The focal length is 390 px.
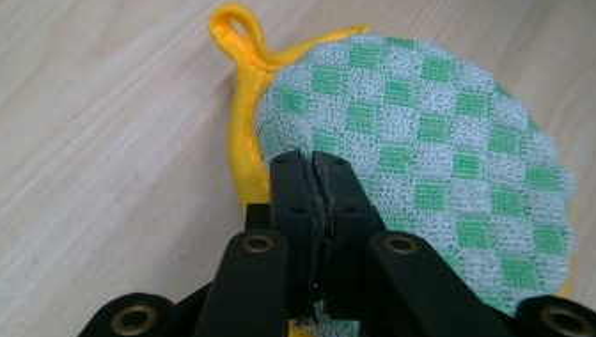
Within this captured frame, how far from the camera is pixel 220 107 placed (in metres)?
0.149

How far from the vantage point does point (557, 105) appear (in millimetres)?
175

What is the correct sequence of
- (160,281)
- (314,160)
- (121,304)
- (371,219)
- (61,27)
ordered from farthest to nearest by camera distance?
(61,27) > (160,281) > (314,160) > (371,219) > (121,304)

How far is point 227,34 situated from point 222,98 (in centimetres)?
2.6

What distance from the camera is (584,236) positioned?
0.509ft

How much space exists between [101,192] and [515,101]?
0.135m

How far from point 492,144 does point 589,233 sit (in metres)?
0.082

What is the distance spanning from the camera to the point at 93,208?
0.129 m

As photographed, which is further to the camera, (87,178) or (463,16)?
(463,16)

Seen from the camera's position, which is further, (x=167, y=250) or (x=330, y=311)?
(x=167, y=250)

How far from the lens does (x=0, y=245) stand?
121 millimetres

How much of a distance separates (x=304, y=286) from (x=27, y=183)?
0.358ft

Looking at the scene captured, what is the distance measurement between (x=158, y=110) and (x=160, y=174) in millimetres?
26

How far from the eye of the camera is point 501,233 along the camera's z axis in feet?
0.332

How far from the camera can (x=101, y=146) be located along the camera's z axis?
0.450ft

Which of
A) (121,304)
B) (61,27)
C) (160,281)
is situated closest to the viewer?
(121,304)

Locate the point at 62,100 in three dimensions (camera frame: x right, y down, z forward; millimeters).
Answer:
(-90, -26, 141)

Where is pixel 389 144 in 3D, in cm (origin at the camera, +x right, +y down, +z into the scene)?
(2.5, -0.7, 10.7)

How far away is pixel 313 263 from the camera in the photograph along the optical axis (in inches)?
3.24

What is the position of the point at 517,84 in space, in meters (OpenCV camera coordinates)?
(0.096, -0.037, 0.175)

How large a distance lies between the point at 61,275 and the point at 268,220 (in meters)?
0.082

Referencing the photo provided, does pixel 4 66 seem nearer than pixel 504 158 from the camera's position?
No

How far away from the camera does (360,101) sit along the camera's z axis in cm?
10.9
